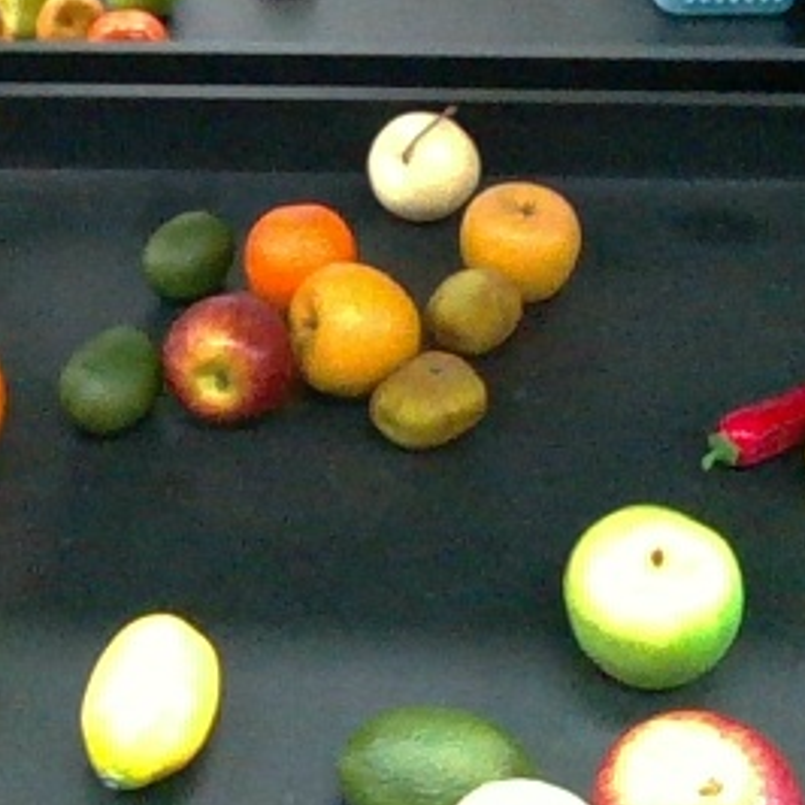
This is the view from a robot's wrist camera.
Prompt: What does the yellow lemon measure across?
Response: The true width of the yellow lemon is 60 millimeters.

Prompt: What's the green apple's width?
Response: The estimated width of the green apple is 81 millimeters.

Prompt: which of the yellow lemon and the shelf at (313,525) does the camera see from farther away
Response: Comparing how far the yellow lemon and the shelf are from the camera, the farther is the shelf.

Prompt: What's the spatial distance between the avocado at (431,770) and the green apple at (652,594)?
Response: The direct distance between the avocado and the green apple works out to 138 millimeters.

